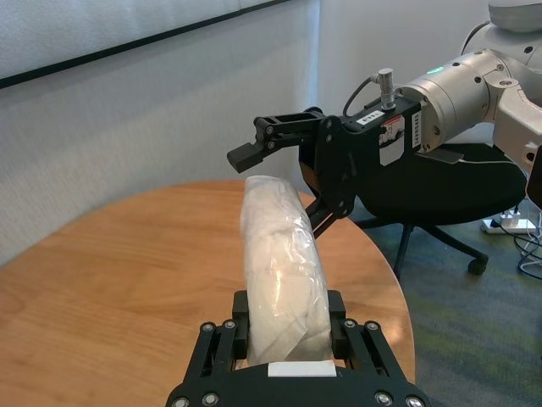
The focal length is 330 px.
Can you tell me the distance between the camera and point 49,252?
1.758ft

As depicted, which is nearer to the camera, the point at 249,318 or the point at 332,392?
the point at 332,392

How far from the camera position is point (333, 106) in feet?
4.202

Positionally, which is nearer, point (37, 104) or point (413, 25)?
point (37, 104)

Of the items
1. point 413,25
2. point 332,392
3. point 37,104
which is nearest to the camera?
point 332,392

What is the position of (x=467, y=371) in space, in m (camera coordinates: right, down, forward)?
(0.623, 0.513, 1.024)

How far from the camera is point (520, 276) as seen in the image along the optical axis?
4.188ft

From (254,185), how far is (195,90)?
24.68 inches

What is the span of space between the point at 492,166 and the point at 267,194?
112.8cm

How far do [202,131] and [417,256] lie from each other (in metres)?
1.083

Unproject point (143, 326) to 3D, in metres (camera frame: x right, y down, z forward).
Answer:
(-0.148, 0.143, 0.397)

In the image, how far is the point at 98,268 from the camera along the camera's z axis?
0.490 meters

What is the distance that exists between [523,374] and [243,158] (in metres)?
1.239

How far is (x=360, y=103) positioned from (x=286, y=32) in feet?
1.240

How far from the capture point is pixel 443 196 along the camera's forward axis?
3.194 ft

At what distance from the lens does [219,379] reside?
10.0cm

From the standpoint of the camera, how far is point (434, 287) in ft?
4.237

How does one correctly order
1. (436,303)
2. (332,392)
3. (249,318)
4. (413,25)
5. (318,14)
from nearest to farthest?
(332,392) < (249,318) < (413,25) < (318,14) < (436,303)

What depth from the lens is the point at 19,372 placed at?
0.368m

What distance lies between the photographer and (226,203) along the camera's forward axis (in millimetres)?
582

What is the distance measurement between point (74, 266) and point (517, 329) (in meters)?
1.334

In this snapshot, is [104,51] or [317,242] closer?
[317,242]

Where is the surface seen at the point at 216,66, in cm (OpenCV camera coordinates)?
(-12.4, -34.3, 80.9)
